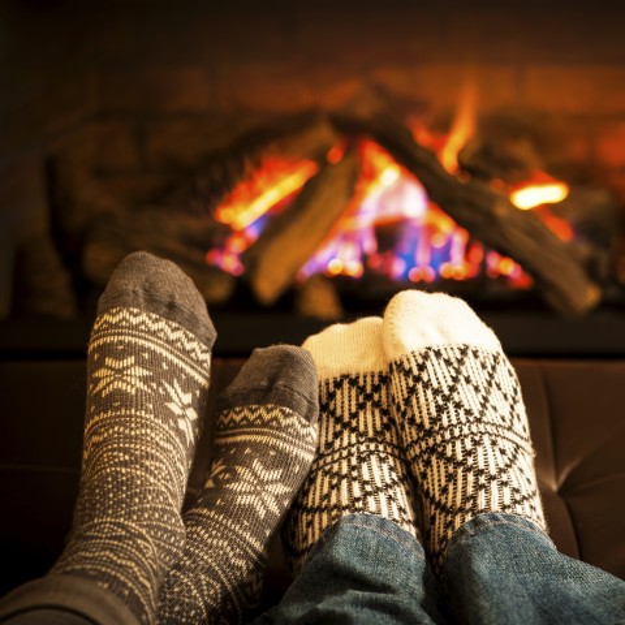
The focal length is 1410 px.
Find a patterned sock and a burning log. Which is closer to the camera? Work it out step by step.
Patterned sock: pixel (458, 416), depth ≈ 124.3 cm
Burning log: pixel (492, 218), depth ≈ 162.1 cm
Comparison: 124.3 < 162.1
Closer: patterned sock
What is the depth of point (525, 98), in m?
1.84
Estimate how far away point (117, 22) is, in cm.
184.6
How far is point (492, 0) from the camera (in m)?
1.84
